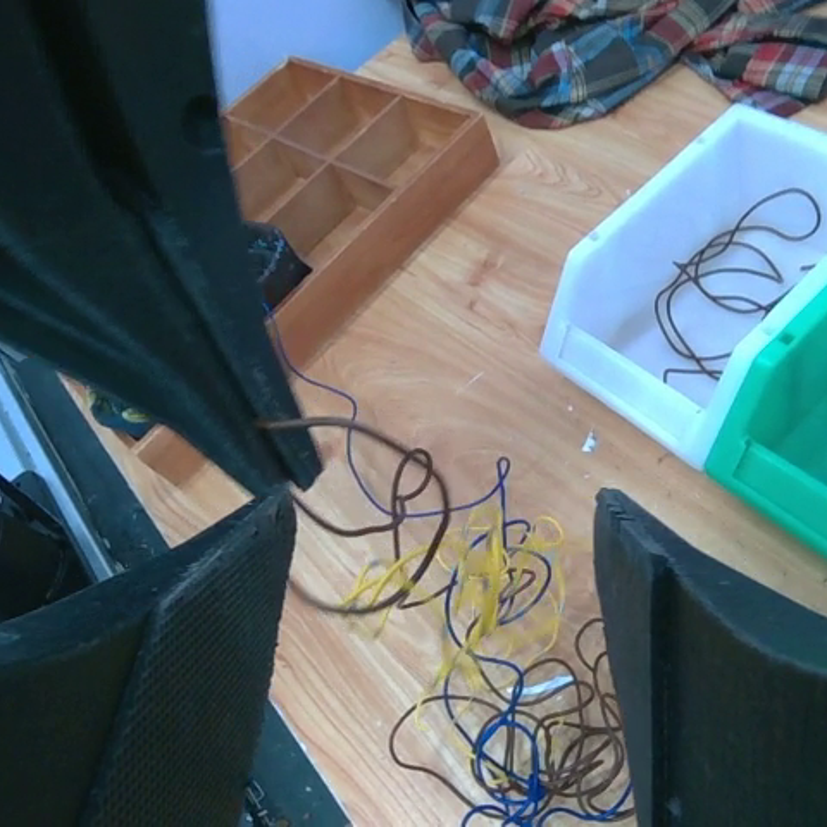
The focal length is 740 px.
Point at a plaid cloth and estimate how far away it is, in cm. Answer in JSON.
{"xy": [555, 59], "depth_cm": 59.9}
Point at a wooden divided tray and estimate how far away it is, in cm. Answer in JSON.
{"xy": [357, 159], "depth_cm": 59.3}
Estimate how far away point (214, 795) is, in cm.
10.2
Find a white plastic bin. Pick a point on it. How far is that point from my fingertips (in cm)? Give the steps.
Where the fingertips would meet: at (446, 507), depth ≈ 14.9 cm
White plastic bin: at (758, 154), depth ≈ 42.5 cm
Ahead = object depth − fingertip depth = 42.5 − 14.9 = 27.6 cm
Right of the fingertips ≈ 16.9 cm
Down from the fingertips ≈ -16.6 cm
Straight-line distance = √(ahead² + right² + down²) = √(27.6² + 16.9² + (-16.6)²) = 36.4 cm
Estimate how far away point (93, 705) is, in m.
0.07
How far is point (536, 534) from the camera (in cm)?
40.8
